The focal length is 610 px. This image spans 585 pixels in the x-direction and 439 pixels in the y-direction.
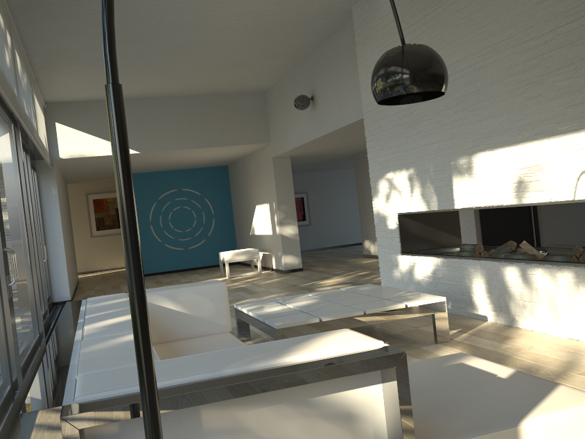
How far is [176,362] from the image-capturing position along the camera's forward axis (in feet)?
5.04

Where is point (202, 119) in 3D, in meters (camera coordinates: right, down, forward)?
(-1.47, -1.61, 9.94)

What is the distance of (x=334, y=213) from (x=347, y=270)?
580cm

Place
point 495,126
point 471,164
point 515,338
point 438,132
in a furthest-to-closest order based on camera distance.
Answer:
point 438,132 > point 471,164 > point 495,126 > point 515,338

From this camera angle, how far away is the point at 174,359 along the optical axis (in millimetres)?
1574

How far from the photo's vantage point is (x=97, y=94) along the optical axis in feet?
29.7

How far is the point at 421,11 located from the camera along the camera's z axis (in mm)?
5198

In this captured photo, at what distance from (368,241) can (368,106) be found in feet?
18.1

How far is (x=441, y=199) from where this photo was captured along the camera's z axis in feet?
17.1

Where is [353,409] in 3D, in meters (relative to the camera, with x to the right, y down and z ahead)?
(0.15, 0.46, 1.49)

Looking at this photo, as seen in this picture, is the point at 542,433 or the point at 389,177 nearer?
the point at 542,433

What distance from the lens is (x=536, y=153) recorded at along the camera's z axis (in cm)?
406

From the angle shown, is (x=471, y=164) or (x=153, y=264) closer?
(x=471, y=164)

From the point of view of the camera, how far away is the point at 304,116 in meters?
8.60

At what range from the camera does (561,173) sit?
153 inches

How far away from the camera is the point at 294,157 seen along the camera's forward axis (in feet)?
35.4

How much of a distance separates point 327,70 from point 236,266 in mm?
6259

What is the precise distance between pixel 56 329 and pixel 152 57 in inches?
221

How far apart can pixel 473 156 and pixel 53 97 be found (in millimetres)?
6537

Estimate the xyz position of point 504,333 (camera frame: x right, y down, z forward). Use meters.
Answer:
(1.47, 0.79, 4.30)

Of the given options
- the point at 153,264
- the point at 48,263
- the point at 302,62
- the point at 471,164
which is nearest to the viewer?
the point at 471,164

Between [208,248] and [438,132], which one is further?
[208,248]

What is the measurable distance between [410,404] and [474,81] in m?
3.66
